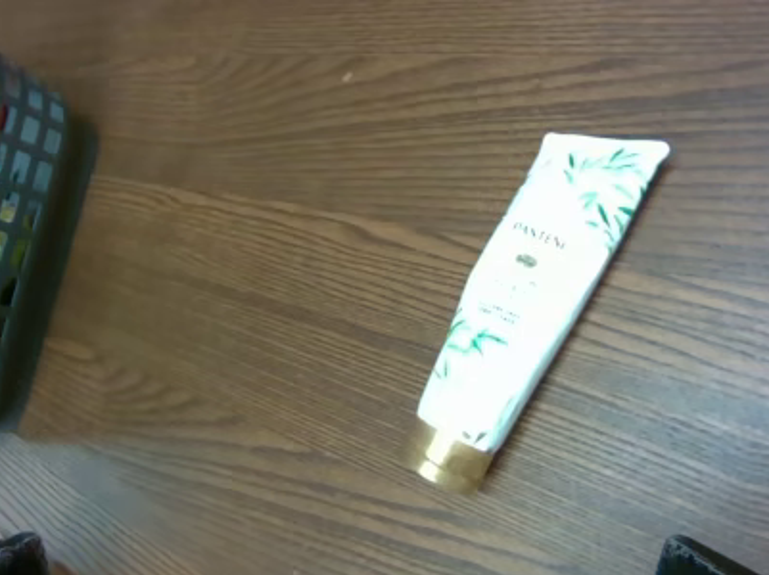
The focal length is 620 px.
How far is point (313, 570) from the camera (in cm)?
41.3
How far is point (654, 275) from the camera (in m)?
0.333
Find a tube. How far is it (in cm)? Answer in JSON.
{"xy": [557, 238], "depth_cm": 33.4}
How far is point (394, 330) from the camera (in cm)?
41.0
